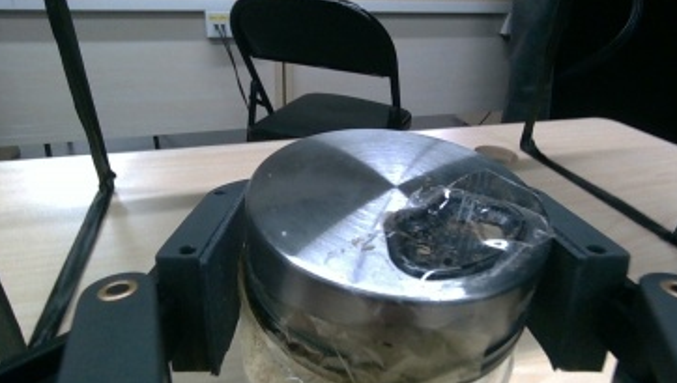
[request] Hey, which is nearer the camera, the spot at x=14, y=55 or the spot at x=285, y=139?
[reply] The spot at x=285, y=139
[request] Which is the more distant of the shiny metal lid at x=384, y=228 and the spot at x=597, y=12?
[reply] The spot at x=597, y=12
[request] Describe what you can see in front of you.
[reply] A container with a round, shiny metal top sits between two dark gripper fingers, and something dark is stuck on the top under clear plastic or tape. It is at a pale wood-look surface, with dark straps or strips on both sides. Behind it are a black folding chair and a light-coloured wall with a socket.
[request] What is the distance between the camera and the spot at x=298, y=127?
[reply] About 1.10 metres
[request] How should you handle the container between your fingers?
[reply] Grip firmly by its sides, keep upright.
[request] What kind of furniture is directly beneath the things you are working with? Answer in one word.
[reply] Table
